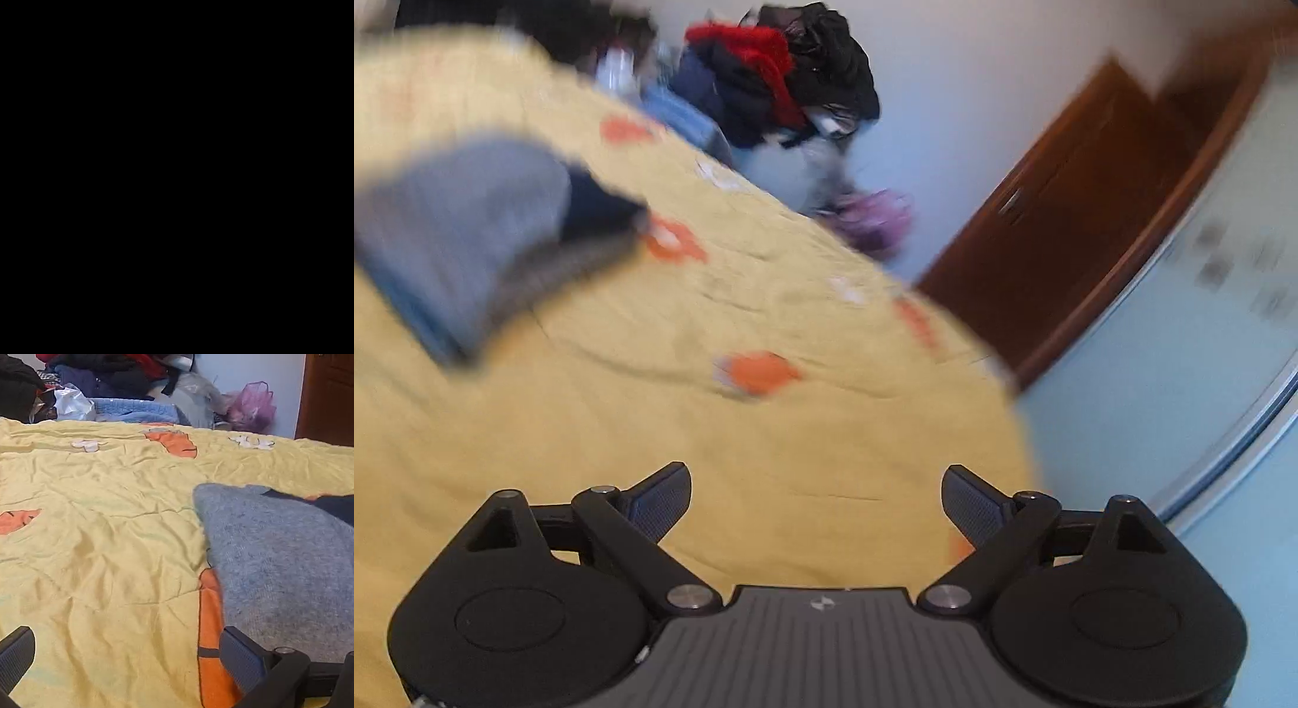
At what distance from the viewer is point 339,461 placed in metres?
0.659

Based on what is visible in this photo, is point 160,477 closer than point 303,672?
No

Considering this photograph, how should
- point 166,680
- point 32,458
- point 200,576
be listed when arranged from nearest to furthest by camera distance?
1. point 166,680
2. point 200,576
3. point 32,458

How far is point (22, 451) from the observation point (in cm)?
52.1

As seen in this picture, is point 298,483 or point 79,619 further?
point 298,483

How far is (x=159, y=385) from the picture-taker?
1840 millimetres

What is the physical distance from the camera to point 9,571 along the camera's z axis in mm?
258

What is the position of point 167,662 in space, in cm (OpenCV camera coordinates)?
(-0.4, 8.2, 20.5)

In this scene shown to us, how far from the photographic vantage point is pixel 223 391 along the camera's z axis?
89.61 inches

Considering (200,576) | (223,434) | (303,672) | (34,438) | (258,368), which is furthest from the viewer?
(258,368)

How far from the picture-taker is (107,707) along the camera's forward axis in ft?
0.561

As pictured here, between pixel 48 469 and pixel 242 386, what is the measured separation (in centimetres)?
213.1

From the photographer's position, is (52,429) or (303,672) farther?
(52,429)

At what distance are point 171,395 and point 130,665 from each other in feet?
6.081

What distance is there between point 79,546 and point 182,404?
170.6cm

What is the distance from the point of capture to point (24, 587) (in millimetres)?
243

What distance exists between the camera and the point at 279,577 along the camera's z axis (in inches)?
9.02

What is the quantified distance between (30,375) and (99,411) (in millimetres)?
229

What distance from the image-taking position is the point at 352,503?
360mm

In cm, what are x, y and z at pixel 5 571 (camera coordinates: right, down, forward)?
(-14.1, 3.2, 25.7)

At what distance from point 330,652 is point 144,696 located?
0.398ft

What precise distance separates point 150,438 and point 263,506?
1.257 feet

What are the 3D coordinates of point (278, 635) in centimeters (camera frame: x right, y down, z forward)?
(6.3, 6.2, 19.5)
